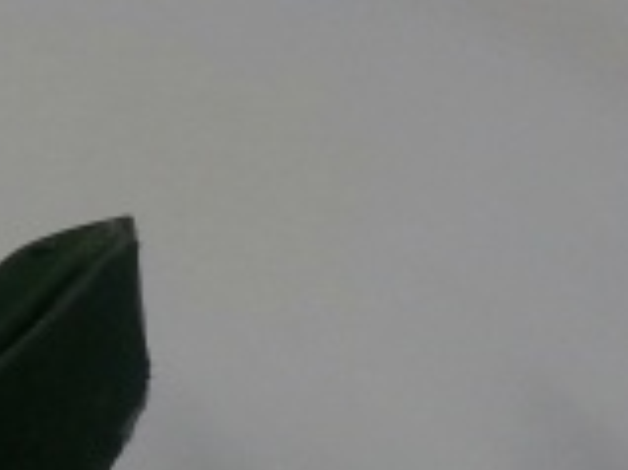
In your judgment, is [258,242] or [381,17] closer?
[258,242]

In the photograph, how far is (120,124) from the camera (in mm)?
284

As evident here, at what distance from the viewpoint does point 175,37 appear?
0.33 metres

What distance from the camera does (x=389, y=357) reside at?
209mm

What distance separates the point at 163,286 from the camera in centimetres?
22.8

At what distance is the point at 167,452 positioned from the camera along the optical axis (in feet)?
0.62

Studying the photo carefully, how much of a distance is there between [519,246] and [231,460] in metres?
0.10

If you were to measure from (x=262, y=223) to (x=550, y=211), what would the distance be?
85 mm

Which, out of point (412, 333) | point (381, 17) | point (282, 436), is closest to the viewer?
point (282, 436)

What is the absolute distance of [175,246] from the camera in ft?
0.79

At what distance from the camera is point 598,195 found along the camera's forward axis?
0.26 metres

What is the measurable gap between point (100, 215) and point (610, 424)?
5.83 inches

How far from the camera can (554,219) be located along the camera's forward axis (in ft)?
0.82

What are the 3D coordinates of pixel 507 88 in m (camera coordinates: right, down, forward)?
(0.071, -0.053, 0.304)

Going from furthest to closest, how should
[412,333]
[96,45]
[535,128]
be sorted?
[96,45]
[535,128]
[412,333]

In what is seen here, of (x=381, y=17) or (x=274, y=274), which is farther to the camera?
(x=381, y=17)

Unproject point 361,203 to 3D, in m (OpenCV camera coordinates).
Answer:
(0.015, -0.009, 0.254)

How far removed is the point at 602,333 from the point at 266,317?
0.282 feet

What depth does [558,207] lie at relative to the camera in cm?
25.3

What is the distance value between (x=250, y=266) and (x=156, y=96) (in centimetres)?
9.0

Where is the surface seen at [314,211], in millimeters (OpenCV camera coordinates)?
(1, -7, 251)

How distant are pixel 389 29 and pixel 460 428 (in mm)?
189

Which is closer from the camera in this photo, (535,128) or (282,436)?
(282,436)
